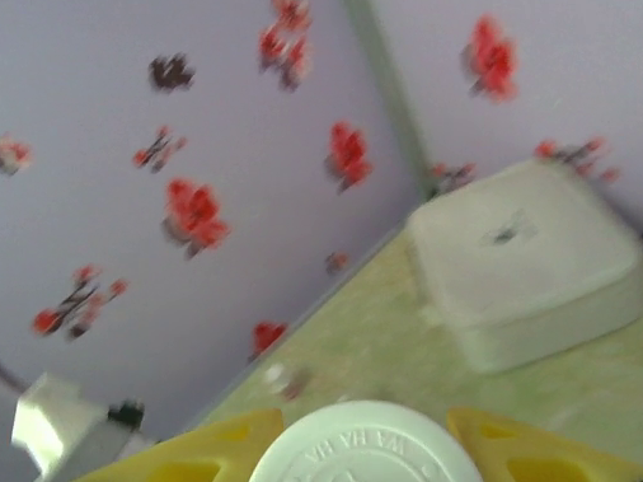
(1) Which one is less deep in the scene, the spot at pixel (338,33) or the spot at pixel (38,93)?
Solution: The spot at pixel (38,93)
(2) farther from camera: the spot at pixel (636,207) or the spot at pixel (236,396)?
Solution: The spot at pixel (236,396)
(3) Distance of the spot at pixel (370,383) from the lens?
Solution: 64 cm
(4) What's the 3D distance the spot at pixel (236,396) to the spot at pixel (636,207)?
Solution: 61 cm
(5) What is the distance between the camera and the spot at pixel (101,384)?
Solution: 71 cm
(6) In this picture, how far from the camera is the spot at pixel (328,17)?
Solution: 74 cm
